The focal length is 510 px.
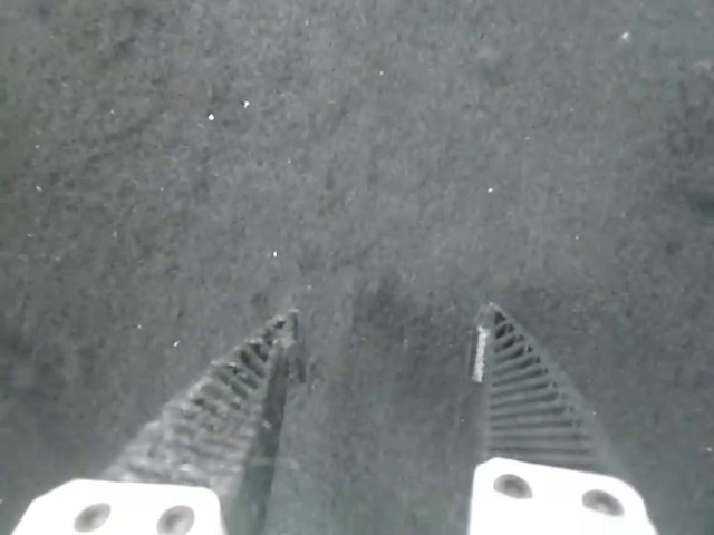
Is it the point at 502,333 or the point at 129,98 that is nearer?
the point at 502,333

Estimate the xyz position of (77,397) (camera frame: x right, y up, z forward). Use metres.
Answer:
(-0.081, -0.041, 0.151)

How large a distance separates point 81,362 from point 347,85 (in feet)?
0.372

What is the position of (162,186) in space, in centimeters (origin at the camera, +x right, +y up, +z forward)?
(-5.6, 2.2, 15.0)

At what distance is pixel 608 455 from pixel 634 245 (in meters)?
0.077

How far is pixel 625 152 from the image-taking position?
0.143 metres

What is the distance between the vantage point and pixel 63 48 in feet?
0.502

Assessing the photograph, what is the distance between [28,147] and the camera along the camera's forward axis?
0.153 m

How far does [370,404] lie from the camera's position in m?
0.145

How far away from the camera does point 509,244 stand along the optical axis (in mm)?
144

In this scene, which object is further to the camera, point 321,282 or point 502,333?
point 321,282

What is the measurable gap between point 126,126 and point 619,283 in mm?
149

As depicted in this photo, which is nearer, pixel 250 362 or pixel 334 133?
pixel 250 362

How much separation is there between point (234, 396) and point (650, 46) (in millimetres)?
145

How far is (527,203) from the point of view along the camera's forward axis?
14.4 cm

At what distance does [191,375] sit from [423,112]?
102 mm

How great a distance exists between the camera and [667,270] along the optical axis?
141 mm

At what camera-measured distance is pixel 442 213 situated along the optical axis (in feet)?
0.477

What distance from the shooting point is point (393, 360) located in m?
0.145

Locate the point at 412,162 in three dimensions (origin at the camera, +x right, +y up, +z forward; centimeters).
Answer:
(1.8, 2.8, 14.6)

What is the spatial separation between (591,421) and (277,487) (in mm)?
93
